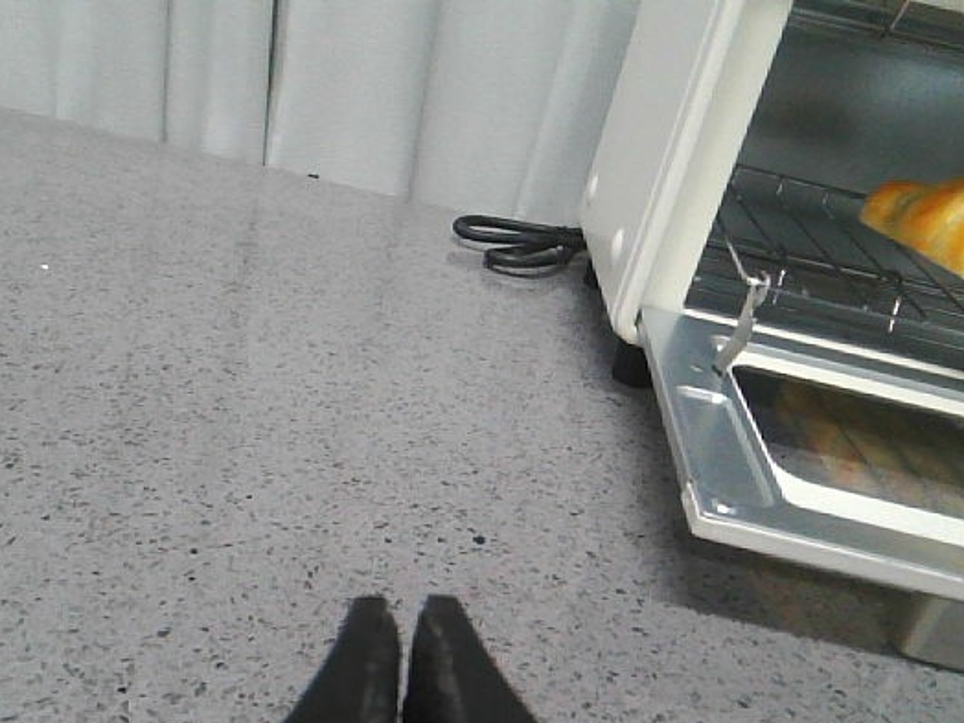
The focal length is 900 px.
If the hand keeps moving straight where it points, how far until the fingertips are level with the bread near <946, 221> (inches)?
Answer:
Around 11.3 inches.
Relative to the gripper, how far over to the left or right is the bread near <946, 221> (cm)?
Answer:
Right by 23.0 centimeters.
